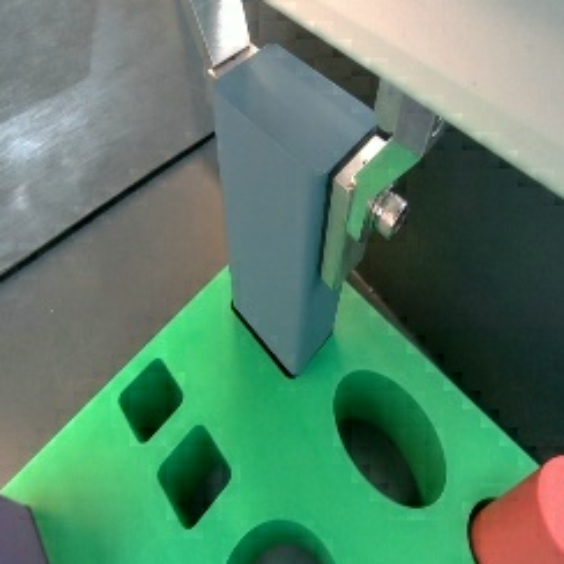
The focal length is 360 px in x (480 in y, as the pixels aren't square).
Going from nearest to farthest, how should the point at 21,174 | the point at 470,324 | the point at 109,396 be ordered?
the point at 109,396 < the point at 470,324 < the point at 21,174

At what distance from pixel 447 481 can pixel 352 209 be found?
4.19 inches

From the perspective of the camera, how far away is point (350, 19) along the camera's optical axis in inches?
3.05

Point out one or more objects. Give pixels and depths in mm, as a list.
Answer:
- board (260, 424): 174 mm
- block (278, 239): 134 mm

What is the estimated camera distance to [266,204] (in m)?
0.129

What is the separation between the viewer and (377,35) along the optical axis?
7.5 cm

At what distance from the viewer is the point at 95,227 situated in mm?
311

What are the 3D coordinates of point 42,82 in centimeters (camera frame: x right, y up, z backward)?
(-20.4, 12.8, -29.8)

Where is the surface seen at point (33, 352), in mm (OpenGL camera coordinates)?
(-183, -39, -258)

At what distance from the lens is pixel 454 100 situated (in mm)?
70

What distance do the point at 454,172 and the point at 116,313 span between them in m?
0.239

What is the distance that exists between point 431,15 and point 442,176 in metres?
0.151

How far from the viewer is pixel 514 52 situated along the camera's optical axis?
0.202 feet

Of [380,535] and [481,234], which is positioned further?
[481,234]

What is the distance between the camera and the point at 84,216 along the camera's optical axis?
30.9 cm

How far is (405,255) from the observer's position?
0.236 metres

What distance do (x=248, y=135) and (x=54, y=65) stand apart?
281mm

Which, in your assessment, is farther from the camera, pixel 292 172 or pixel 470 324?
pixel 470 324
